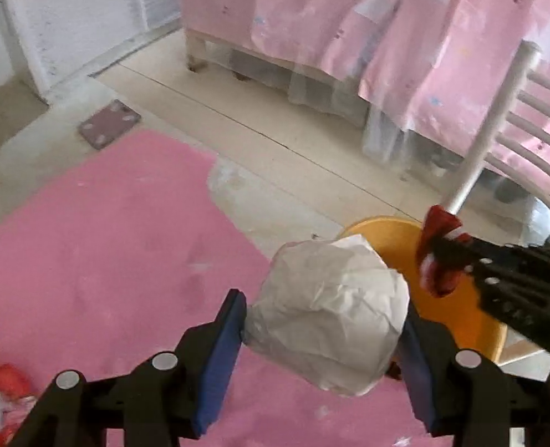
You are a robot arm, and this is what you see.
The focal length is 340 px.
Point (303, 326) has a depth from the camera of 3.6in.
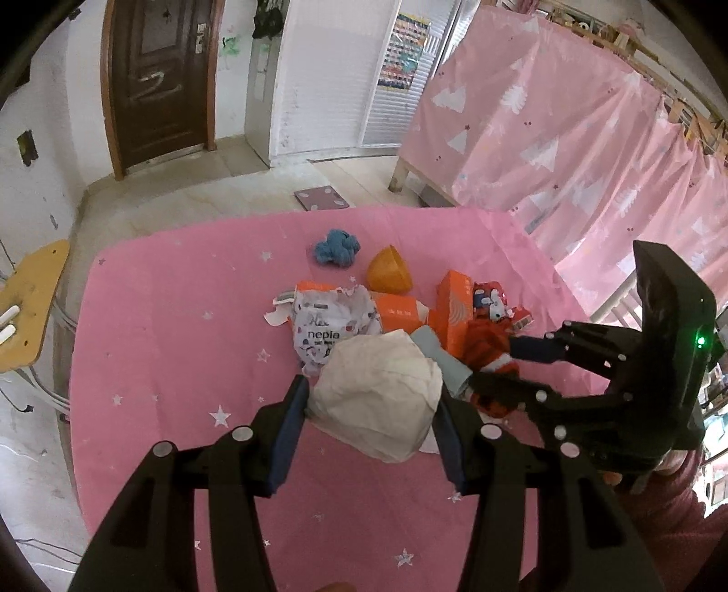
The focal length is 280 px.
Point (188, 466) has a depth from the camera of 2.4in.
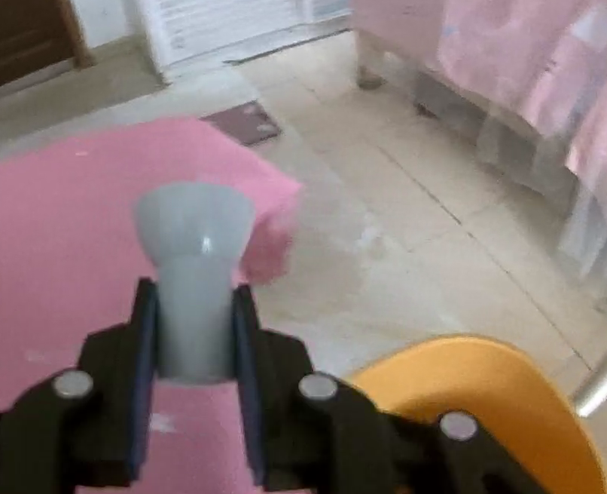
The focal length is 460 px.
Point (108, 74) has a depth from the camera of 81.9in.
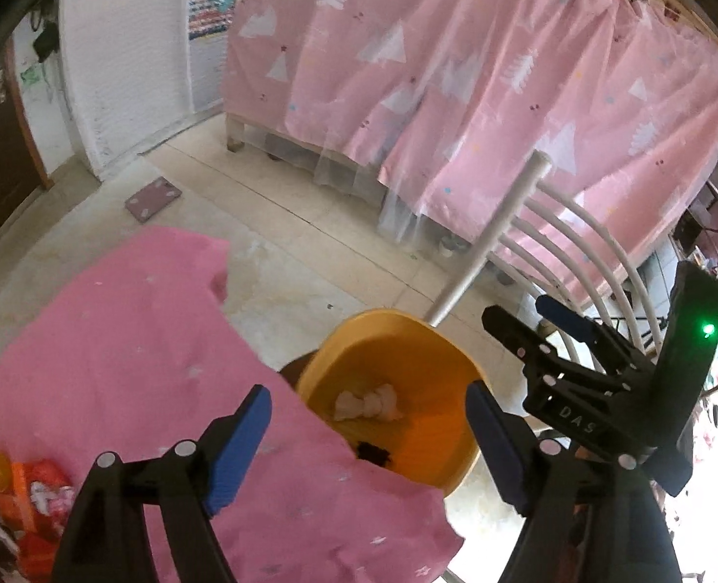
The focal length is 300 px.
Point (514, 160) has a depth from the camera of 35.9in.
